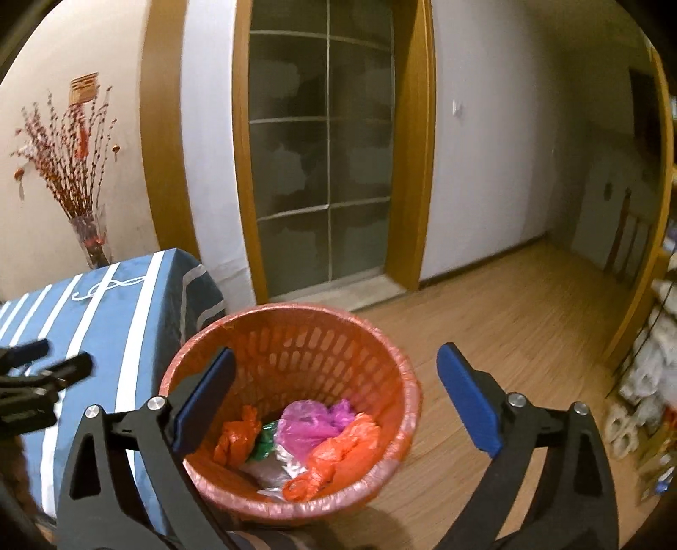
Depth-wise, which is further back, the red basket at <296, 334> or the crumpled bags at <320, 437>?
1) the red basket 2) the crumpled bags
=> 1
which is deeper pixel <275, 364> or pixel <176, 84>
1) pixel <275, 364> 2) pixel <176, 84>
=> 2
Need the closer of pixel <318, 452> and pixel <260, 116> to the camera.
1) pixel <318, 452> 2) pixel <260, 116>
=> 1
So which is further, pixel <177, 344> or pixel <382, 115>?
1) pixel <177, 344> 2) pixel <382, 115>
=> 2
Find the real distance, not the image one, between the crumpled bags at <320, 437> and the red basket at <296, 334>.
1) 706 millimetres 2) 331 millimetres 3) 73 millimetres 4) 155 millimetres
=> 4
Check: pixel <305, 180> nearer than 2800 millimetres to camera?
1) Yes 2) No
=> 1
